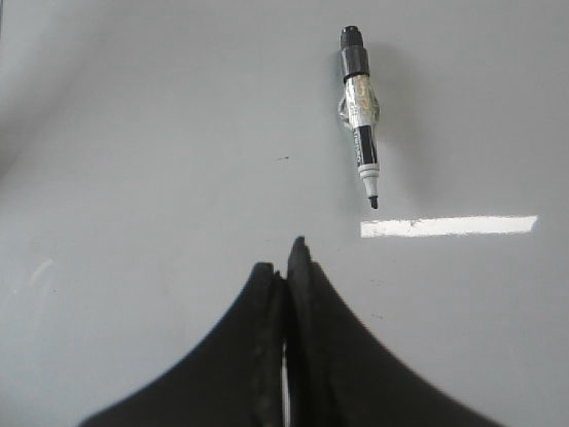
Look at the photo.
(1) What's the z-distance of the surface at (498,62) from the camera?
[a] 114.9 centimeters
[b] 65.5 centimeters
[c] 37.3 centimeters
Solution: [c] 37.3 centimeters
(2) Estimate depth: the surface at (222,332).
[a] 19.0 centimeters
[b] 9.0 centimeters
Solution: [b] 9.0 centimeters
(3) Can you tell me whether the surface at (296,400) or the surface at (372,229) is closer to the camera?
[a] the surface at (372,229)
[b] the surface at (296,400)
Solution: [b] the surface at (296,400)
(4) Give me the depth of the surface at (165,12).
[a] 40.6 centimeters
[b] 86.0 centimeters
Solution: [a] 40.6 centimeters
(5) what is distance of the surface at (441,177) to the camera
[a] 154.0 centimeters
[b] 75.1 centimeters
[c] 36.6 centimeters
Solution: [c] 36.6 centimeters
